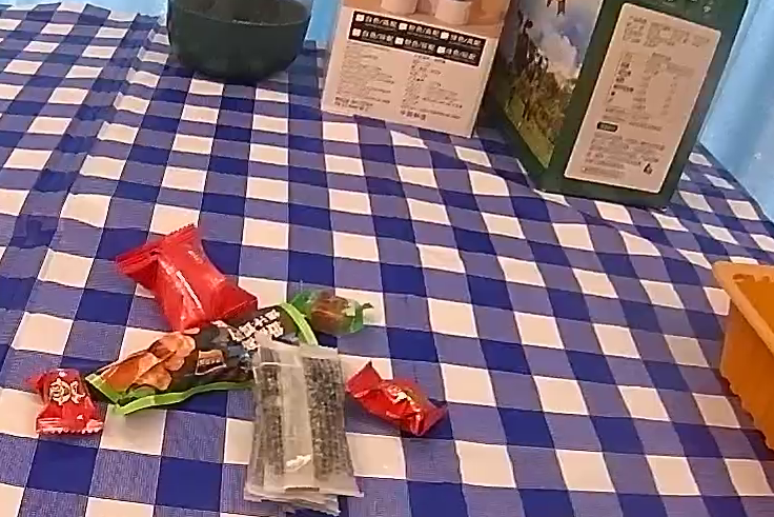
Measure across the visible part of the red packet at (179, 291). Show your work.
Real span ≈ 3.6 cm
Endpoints: (159, 309), (212, 263)
Span in pixels = √((212 − 159)² + (309 − 263)²) = 70 px
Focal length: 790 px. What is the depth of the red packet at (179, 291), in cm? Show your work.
Distance = focal length × real span ÷ span in pixels = 790 × 3.6 ÷ 70 = 40.6 cm
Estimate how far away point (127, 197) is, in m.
0.477
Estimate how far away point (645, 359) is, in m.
0.468
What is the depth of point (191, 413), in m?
0.363
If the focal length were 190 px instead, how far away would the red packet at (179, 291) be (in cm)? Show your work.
Distance = focal length × real span ÷ span in pixels = 190 × 3.6 ÷ 70 = 9.8 cm
